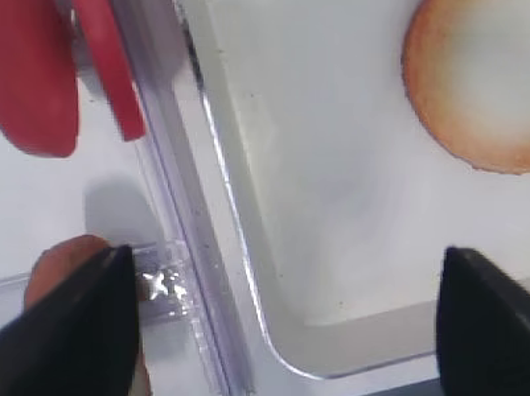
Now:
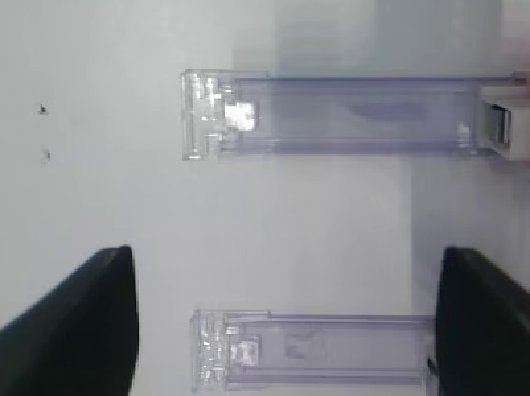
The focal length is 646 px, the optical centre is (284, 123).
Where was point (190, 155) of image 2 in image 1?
out of view
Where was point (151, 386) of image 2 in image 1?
out of view
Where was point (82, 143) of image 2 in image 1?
out of view
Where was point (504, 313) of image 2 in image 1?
on the gripper
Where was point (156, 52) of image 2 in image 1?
out of view
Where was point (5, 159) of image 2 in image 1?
out of view
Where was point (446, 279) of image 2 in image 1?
on the gripper
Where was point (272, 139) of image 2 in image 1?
out of view
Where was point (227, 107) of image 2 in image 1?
out of view
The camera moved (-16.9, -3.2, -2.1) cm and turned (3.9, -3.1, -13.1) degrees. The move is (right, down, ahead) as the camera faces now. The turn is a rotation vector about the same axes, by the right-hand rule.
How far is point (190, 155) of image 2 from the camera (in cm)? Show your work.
In image 1: out of view, so can't triangulate
Depth ≈ 28.7 cm
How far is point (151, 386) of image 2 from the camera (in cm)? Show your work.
In image 1: out of view, so can't triangulate
Depth ≈ 31.4 cm
